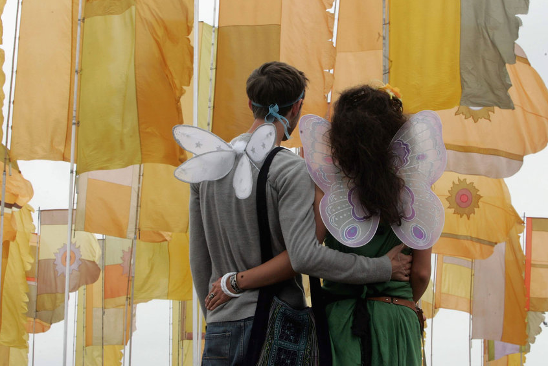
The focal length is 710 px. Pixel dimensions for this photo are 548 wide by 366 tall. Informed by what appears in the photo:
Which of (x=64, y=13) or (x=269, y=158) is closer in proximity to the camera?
(x=269, y=158)

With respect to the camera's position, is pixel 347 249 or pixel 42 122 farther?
pixel 42 122

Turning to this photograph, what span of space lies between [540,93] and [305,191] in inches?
267

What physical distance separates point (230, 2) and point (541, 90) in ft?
12.2

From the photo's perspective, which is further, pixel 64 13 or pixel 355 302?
pixel 64 13

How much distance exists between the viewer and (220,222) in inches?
82.1

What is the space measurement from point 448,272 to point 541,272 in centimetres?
195

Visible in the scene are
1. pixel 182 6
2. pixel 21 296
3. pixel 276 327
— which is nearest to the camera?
pixel 276 327

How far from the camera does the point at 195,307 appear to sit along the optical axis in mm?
6850

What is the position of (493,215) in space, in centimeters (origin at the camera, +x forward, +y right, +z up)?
(925, 289, -43)

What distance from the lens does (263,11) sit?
817 centimetres

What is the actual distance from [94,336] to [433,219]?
1604cm

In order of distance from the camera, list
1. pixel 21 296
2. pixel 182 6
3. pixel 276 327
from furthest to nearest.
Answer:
pixel 21 296
pixel 182 6
pixel 276 327

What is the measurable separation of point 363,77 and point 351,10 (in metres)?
0.96

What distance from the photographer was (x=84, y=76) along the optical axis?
7828mm

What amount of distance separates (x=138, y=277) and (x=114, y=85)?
5.77 meters

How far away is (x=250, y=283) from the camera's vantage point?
200cm

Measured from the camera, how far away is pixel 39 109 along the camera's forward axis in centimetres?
847

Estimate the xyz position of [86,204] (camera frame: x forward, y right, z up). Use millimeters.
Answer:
(9760, -2570, -288)

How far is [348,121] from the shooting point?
2.09 metres

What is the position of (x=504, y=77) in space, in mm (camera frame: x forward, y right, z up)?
(6952, 2285, 1044)

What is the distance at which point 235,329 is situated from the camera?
6.50 ft

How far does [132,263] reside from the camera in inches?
498
